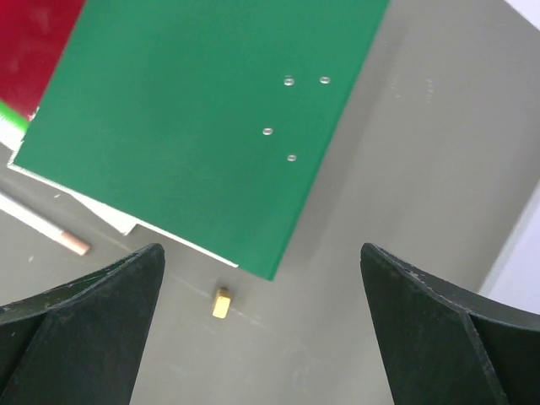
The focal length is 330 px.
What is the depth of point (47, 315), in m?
0.07
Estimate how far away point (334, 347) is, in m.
0.41
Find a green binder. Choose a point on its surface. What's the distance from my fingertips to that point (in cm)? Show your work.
Where the fingertips would meet: at (261, 250), depth ≈ 14.9 cm
Green binder: at (190, 113), depth ≈ 32.1 cm
Forward = object depth − fingertip depth = 32.1 − 14.9 = 17.2 cm
Right of the fingertips ≈ -7.4 cm
Down from the fingertips ≈ -10.9 cm
Total distance = √(forward² + right² + down²) = √(17.2² + (-7.4)² + (-10.9)²) = 21.7 cm
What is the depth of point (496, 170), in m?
0.44
